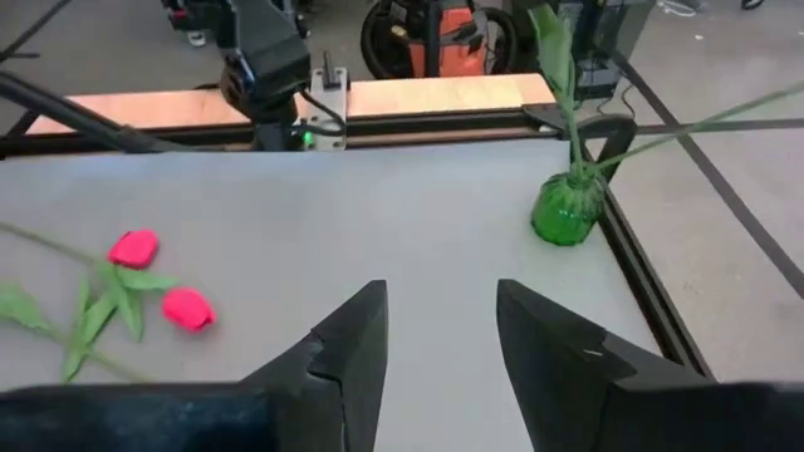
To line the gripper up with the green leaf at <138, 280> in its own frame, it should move 256 mm to the left and 120 mm down.
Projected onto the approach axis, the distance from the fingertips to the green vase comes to 289 mm.
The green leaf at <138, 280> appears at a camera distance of 371 mm.
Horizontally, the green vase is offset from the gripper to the right.
